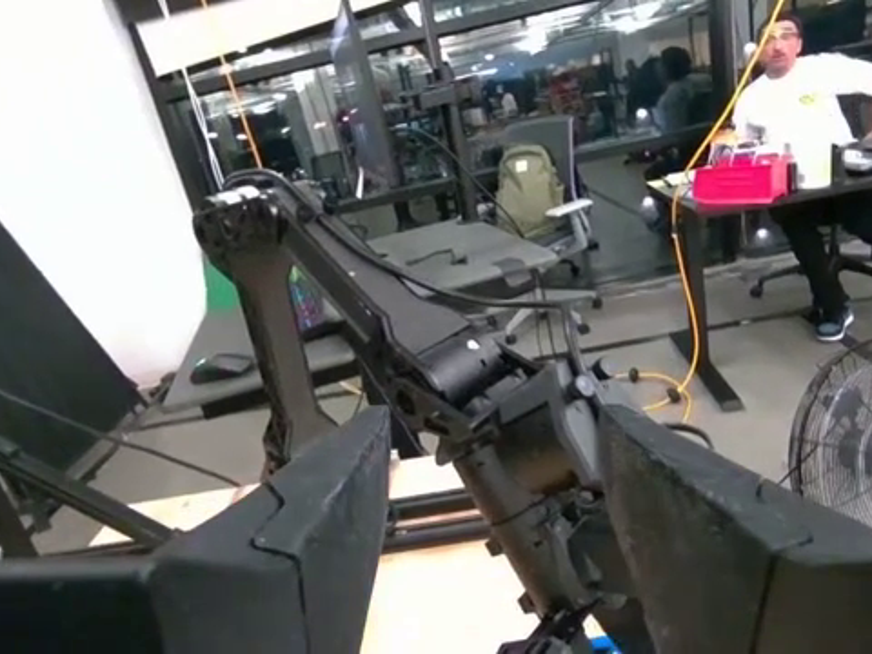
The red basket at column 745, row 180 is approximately 7 inches in width.
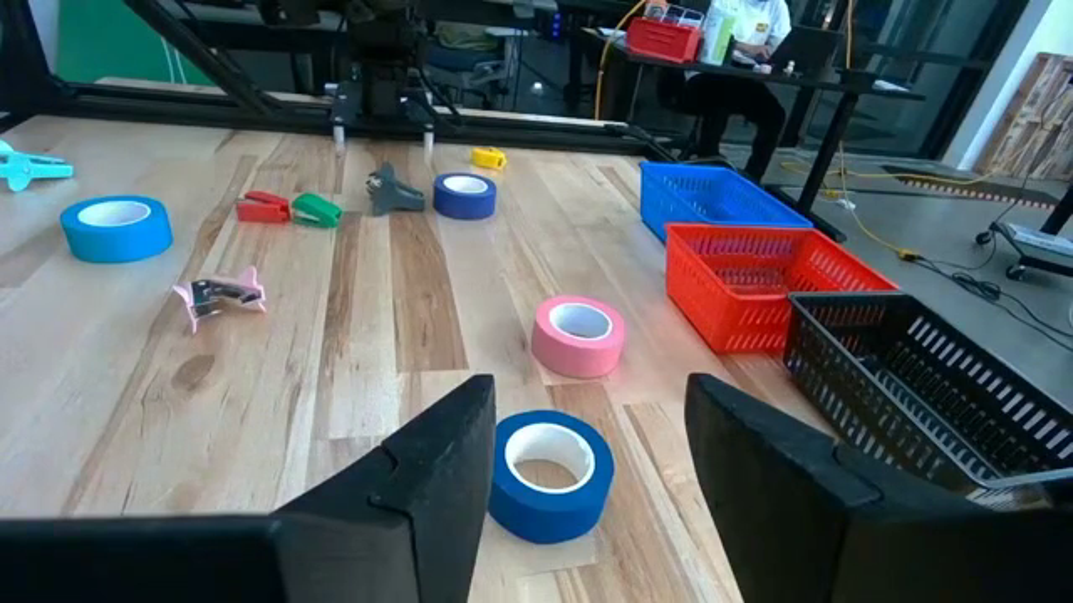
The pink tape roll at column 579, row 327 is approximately 2 inches in width.
